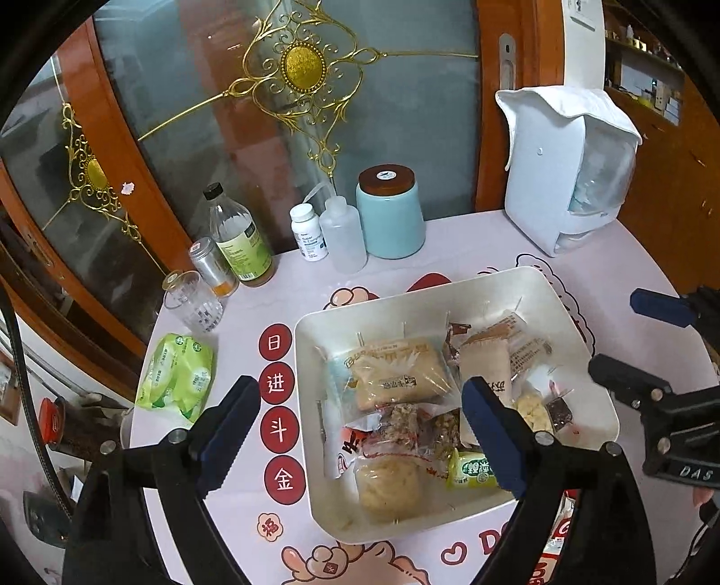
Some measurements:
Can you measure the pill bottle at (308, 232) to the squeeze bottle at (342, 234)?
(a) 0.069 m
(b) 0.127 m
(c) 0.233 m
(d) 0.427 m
(a)
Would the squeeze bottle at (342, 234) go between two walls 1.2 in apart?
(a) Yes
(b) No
(b)
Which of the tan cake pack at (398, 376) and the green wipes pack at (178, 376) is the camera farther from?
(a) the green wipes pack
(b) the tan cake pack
(a)
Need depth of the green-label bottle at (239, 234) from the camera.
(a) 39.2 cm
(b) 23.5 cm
(a)
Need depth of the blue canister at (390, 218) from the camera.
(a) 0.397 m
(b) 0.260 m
(a)
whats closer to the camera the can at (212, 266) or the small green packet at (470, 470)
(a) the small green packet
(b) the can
(a)
